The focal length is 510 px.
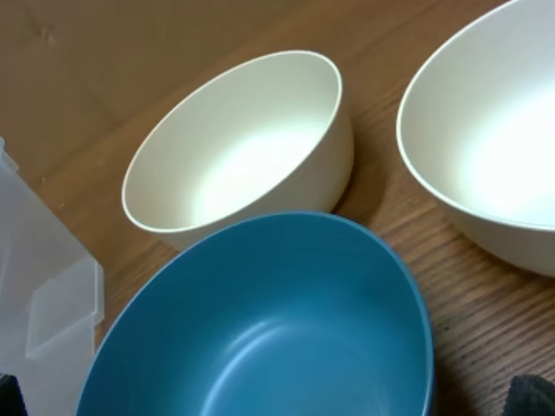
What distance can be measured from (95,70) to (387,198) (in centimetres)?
41.0

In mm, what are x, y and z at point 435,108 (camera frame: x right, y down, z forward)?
(84, -53, 275)

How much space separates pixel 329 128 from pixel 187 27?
0.363 meters

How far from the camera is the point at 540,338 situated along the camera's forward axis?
0.721ft

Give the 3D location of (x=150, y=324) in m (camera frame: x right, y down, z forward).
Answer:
(-0.068, 0.062, 0.265)

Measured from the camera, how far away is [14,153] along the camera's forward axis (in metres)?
0.602

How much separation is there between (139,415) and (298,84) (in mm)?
245

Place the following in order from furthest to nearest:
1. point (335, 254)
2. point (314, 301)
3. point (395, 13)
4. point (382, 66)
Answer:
point (395, 13) > point (382, 66) > point (314, 301) > point (335, 254)

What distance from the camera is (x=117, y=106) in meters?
0.605

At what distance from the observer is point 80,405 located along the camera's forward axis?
0.231 metres

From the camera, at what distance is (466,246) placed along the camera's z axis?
0.877 ft

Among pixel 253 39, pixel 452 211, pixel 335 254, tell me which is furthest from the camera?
pixel 253 39

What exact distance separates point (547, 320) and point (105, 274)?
1.059ft

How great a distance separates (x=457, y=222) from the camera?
0.227 m

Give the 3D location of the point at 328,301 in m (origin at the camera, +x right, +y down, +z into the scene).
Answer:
(0.026, 0.048, 0.262)

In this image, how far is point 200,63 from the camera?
60.3cm

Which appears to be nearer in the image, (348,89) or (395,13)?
(348,89)

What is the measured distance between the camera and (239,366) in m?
0.278

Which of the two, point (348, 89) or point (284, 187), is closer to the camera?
point (284, 187)

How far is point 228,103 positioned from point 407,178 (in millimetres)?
160

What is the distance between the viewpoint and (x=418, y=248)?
0.922 ft

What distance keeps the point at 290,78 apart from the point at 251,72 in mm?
33
